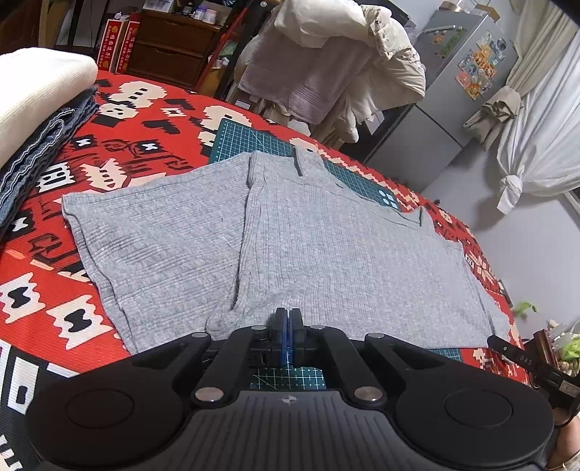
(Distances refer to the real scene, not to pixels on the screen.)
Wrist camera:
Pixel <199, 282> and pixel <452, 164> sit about 194.3 cm from each other.
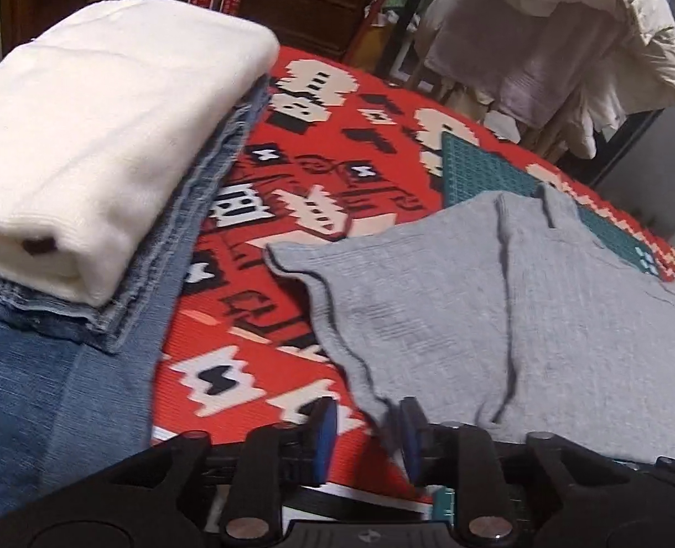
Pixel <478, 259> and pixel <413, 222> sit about 4.9 cm from each other.
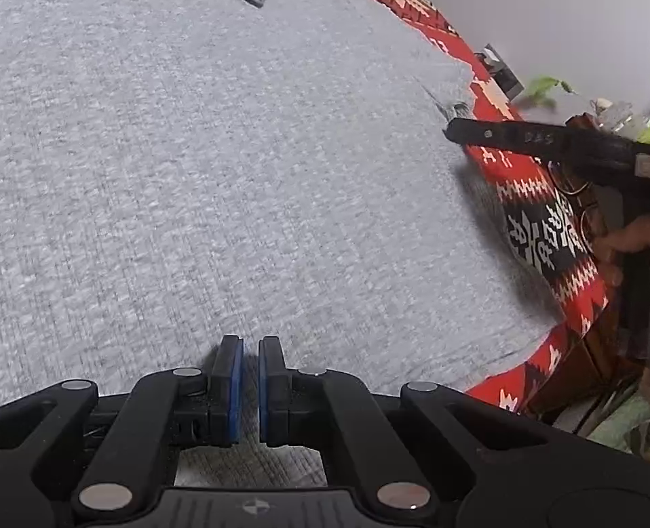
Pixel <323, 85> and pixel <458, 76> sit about 20.5 cm from each other.
